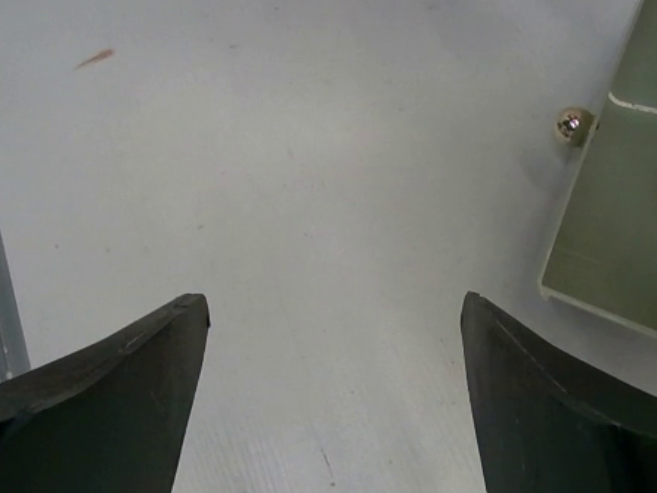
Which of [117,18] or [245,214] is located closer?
[245,214]

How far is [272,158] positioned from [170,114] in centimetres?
8.8

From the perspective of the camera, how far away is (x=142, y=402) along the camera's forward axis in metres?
0.108

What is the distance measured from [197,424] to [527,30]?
1.143 feet

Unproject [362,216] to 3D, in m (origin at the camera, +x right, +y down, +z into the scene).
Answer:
(0.022, -0.020, 0.380)

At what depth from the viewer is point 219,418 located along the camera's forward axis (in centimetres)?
35.1

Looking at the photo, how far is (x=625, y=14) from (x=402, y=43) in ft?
0.526

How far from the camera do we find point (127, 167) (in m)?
0.418

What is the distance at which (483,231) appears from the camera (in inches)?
14.34

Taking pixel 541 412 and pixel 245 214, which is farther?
pixel 245 214

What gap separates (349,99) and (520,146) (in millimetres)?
123

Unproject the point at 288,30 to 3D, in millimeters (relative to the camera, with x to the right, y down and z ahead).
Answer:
(-30, -163, 436)

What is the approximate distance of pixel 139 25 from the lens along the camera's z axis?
0.458m

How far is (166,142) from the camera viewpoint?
1.377 ft

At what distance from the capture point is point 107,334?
0.379 m

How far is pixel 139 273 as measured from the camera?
0.389 metres

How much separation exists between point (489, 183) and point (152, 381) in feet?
0.994

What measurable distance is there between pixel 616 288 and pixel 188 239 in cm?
26.4

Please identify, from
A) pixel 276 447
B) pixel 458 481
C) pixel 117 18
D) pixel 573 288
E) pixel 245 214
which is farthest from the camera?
pixel 117 18

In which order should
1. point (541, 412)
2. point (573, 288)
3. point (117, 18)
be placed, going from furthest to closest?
point (117, 18), point (573, 288), point (541, 412)

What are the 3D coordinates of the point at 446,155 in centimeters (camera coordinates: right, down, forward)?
(7.9, -6.1, 38.5)

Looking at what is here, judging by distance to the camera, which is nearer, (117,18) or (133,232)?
(133,232)

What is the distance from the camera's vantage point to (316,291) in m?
0.368
